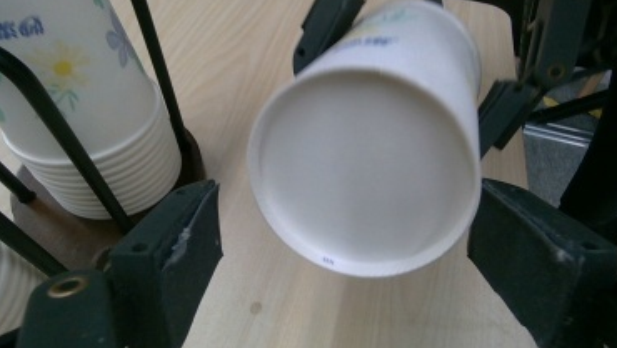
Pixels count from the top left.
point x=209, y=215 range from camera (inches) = 4
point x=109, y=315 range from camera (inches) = 3
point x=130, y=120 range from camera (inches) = 7
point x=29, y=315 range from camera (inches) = 3
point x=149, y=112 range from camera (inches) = 7
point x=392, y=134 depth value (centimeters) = 6
